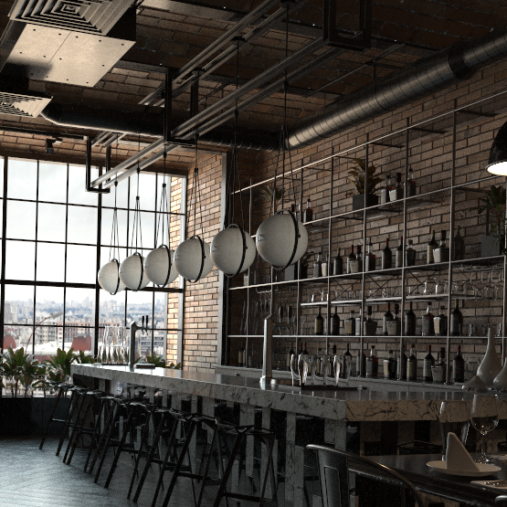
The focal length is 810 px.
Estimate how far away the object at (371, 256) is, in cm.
739.8
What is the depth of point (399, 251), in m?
6.984
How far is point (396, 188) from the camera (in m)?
6.974
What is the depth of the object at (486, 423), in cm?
289.9
